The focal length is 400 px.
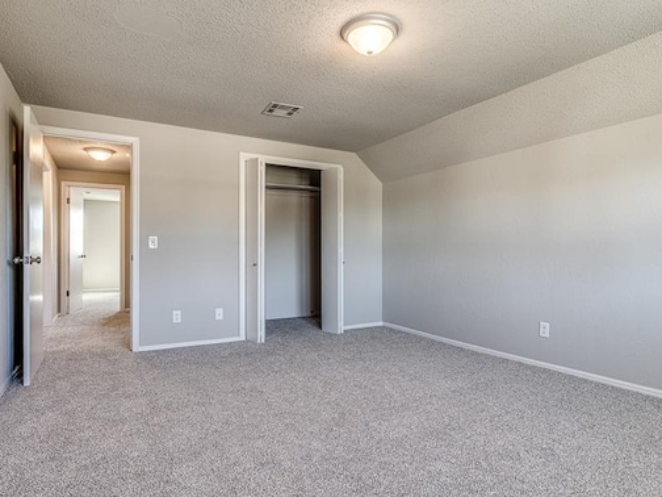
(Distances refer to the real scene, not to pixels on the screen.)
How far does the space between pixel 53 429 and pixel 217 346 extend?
1998 mm

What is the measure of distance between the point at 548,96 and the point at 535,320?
1.85 meters

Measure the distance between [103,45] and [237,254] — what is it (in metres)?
2.36

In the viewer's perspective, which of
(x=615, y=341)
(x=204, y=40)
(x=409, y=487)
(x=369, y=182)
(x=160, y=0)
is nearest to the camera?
(x=409, y=487)

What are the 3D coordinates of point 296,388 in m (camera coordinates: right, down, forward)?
(-0.25, 1.03, 2.89)

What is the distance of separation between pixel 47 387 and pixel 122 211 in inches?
169

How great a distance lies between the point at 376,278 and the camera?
5.37 metres

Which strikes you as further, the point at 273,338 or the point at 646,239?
the point at 273,338

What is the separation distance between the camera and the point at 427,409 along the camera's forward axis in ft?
8.19

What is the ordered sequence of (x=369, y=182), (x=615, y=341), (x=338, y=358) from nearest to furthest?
(x=615, y=341) < (x=338, y=358) < (x=369, y=182)

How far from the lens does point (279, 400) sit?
2.66 m

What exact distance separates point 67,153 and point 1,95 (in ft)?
8.94

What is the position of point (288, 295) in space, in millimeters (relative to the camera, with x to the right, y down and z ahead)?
(-625, 694, 5854)

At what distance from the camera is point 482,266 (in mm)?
4027

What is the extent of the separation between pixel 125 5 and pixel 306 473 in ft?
8.19

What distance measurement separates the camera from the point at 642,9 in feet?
7.01

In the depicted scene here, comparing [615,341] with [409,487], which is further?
[615,341]

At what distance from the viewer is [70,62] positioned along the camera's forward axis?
279 centimetres

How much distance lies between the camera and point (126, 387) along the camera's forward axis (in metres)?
2.90

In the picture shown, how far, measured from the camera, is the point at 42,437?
6.84ft

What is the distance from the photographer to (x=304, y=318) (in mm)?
5780

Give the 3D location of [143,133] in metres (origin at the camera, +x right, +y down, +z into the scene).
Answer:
(-1.86, -1.14, 4.05)
